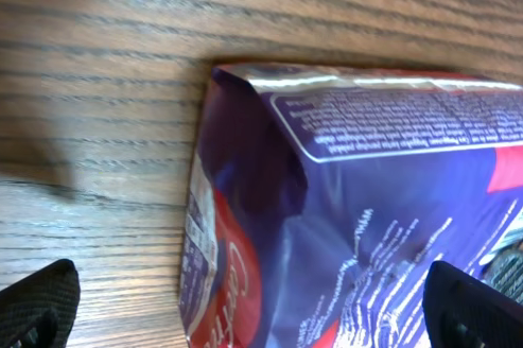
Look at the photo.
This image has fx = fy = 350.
### Left or right of the gripper: the purple pack at pixel <376, 172>?
right

### What's the gripper-frame vertical offset between the gripper's line and the purple pack at pixel <376, 172> (centimeters)?
up by 3.7 cm

